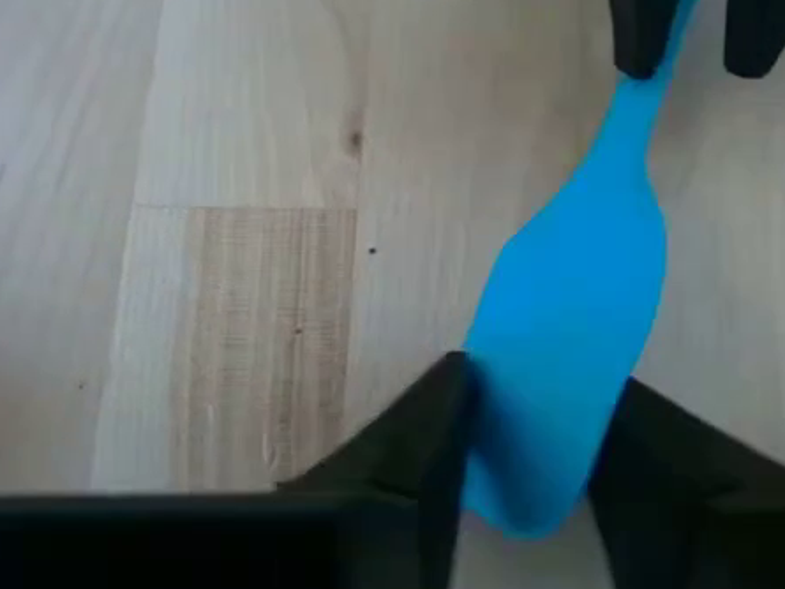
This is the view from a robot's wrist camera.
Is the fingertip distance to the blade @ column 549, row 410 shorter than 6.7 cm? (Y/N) Y
